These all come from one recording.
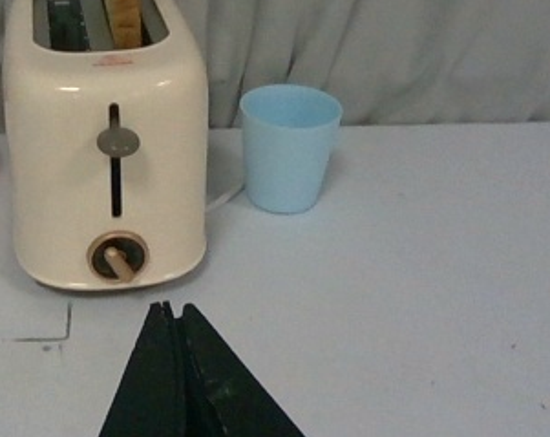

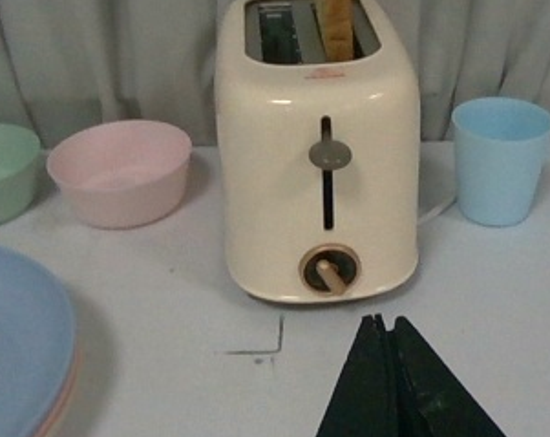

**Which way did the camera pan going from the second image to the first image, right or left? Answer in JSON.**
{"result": "right"}

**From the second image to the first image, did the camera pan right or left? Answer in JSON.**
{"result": "right"}

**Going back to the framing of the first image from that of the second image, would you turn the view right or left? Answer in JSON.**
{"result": "right"}

